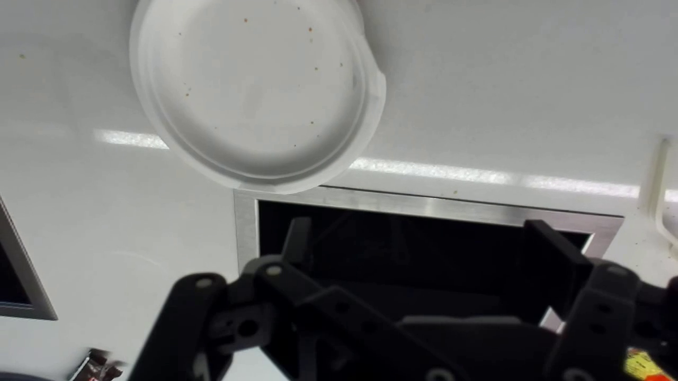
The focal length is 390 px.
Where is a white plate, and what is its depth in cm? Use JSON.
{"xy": [249, 68], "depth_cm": 23.9}
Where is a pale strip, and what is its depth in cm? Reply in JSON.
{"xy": [661, 184], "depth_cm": 26.6}
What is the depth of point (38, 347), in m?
0.407
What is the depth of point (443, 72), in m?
0.234
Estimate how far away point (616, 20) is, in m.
0.215
